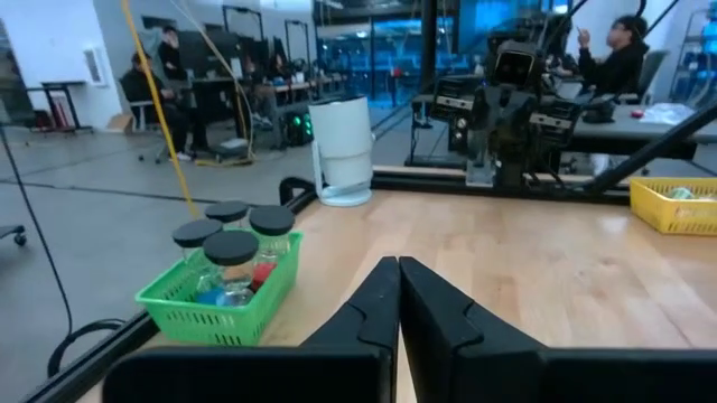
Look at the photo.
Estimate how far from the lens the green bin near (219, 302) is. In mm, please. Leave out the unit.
334

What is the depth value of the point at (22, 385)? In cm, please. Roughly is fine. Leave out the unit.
130

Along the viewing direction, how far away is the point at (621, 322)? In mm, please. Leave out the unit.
353

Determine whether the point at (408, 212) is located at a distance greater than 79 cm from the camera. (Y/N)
N

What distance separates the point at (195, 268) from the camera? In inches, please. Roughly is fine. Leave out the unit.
15

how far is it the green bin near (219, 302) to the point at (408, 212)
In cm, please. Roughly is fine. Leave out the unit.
37

